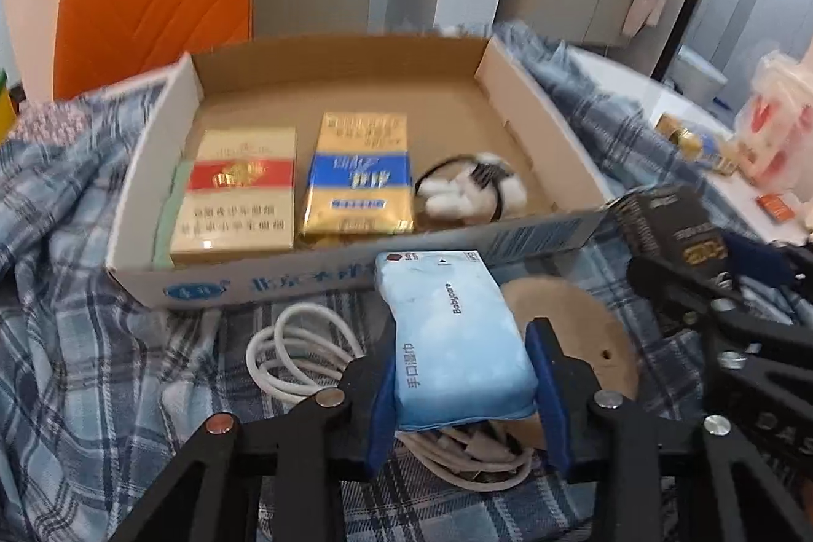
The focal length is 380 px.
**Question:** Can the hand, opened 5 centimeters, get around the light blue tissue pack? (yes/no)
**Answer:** yes

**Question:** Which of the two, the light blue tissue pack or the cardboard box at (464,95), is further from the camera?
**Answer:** the cardboard box

